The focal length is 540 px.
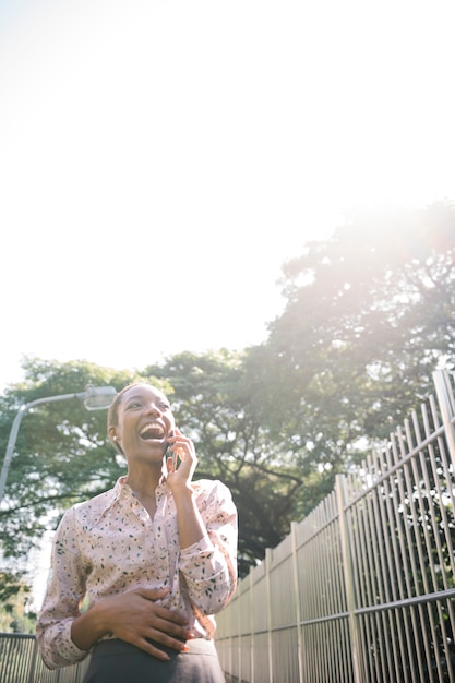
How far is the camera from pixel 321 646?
5039 mm

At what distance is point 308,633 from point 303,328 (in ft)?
34.3

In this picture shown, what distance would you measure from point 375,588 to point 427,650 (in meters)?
1.04

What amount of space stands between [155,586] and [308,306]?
47.4 feet

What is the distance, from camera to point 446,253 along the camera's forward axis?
1494 cm

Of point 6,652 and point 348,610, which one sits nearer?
point 348,610

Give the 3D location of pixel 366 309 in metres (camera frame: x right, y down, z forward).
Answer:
(3.91, -0.91, 15.32)

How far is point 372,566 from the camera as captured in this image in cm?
367

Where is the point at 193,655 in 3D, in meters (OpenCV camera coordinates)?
(-0.10, 0.88, 1.53)

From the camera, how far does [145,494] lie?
1903mm

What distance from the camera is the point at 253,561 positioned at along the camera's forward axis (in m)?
24.3

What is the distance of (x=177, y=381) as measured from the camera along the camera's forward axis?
68.4 ft

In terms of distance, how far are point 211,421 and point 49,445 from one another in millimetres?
6363

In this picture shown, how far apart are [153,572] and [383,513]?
216 centimetres

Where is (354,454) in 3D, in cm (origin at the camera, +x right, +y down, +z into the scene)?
(357, 318, 1530)

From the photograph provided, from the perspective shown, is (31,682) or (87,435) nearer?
(31,682)

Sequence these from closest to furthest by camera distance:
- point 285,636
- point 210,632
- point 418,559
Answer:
point 210,632 < point 418,559 < point 285,636

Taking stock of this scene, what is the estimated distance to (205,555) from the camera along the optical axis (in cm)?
155

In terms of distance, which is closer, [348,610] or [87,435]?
[348,610]

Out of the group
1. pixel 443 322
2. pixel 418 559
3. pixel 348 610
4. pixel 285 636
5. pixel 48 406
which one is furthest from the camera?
pixel 48 406

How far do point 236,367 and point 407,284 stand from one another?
863 cm

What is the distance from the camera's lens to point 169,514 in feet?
5.83

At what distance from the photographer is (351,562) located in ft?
13.7
